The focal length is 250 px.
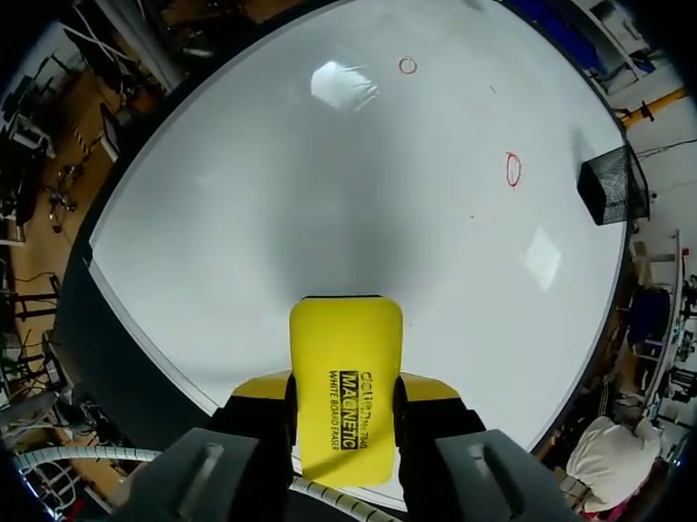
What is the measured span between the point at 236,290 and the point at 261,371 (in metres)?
0.066

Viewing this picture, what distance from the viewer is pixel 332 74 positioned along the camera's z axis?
187 millimetres

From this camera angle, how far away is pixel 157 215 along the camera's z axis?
16.9cm

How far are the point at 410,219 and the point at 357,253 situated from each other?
0.161 ft

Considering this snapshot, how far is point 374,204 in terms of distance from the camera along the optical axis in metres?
0.184

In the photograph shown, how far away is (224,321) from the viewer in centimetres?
17.0

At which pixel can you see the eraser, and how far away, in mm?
(344, 386), 88 mm

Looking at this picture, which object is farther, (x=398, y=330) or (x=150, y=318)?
(x=150, y=318)

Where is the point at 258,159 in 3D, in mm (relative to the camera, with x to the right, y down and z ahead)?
(-72, -82, 178)

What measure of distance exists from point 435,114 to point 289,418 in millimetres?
250

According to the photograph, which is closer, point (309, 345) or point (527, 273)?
point (309, 345)

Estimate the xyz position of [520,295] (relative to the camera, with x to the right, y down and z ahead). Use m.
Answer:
(0.163, 0.031, 0.191)

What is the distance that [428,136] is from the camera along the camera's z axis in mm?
191

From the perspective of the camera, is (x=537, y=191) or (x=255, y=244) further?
(x=537, y=191)

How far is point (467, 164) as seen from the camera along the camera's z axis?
19.2 cm

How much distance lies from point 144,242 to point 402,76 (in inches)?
11.49

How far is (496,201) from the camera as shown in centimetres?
19.3

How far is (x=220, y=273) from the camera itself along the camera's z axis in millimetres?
172
